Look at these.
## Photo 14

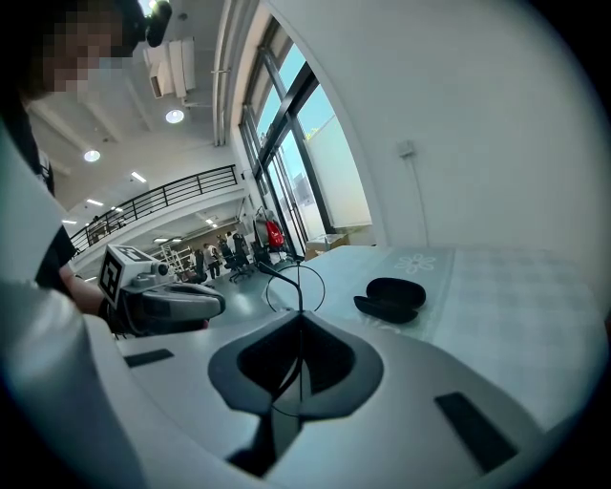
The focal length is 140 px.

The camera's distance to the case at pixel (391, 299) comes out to 0.3 m.
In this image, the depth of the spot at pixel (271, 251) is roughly 3.3 m.
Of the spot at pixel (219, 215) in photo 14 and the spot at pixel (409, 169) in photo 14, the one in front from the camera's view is the spot at pixel (409, 169) in photo 14.
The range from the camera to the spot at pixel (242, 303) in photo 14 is 2.3 m.
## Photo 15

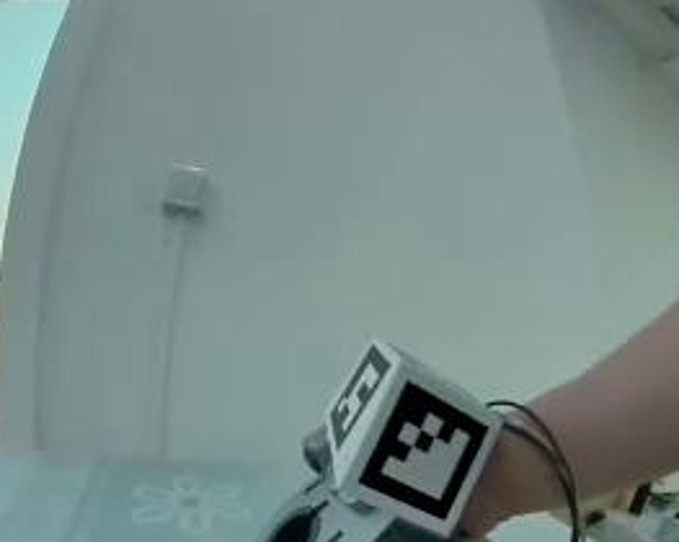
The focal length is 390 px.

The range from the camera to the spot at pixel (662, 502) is 1.3 m.
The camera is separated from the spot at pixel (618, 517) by 1.2 m.
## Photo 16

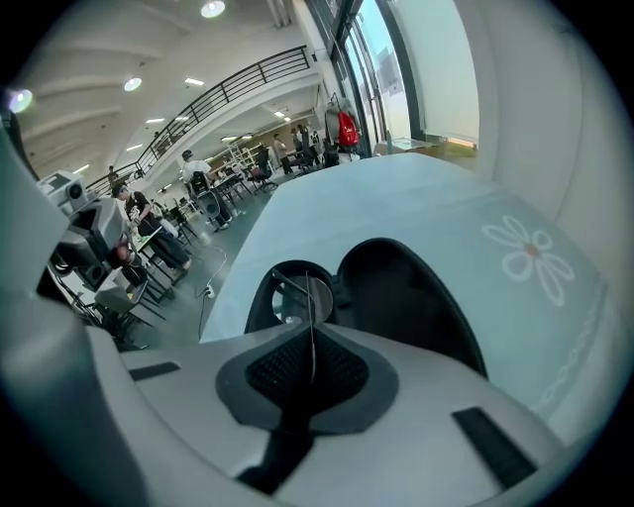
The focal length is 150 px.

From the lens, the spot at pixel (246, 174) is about 4.0 m away.
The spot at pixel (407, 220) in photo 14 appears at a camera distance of 0.8 m.
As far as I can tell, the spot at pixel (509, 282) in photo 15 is 1.1 m from the camera.
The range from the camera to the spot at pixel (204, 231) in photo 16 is 3.1 m.
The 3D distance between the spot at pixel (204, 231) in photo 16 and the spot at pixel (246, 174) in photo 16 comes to 2.1 m.
